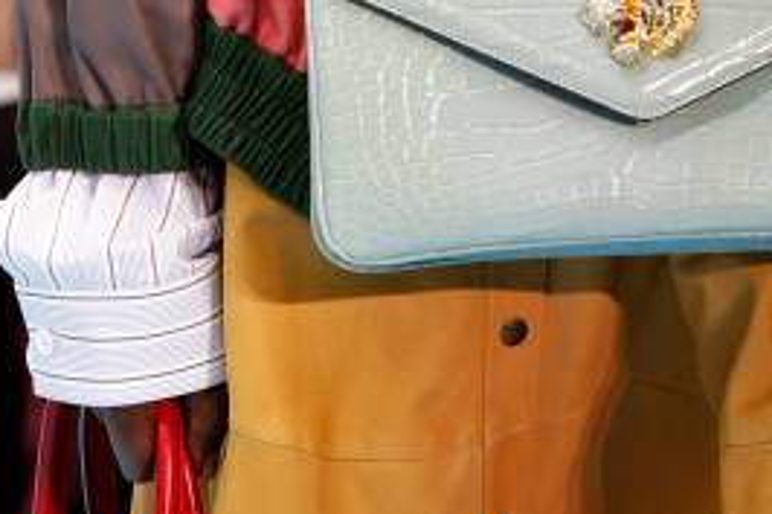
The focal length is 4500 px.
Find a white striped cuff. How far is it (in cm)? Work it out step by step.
Location: (126, 341)
Edges: (30, 349), (222, 332)
Apparent size = sqrt((222 - 30)^2 + (349 - 332)^2) = 193 px
True size ≈ 8.2 cm
Depth = focal length * true size / apparent size = 4500 * 8.2 / 193 = 191.2 cm
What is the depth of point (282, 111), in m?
1.881
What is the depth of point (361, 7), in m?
1.847
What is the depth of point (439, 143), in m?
1.864
